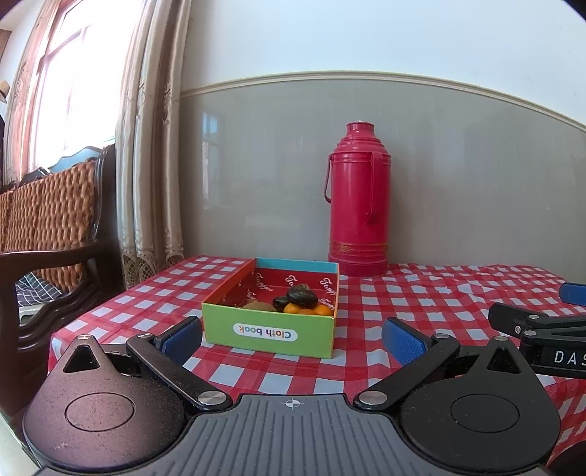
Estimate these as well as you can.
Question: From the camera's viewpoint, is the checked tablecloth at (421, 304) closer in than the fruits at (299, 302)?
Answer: No

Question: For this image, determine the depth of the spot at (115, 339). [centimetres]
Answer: 32

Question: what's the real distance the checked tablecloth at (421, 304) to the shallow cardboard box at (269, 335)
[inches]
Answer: 12

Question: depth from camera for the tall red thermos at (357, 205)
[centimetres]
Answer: 59

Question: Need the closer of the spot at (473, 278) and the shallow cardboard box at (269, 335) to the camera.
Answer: shallow cardboard box at (269, 335)

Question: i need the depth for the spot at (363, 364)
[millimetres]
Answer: 300

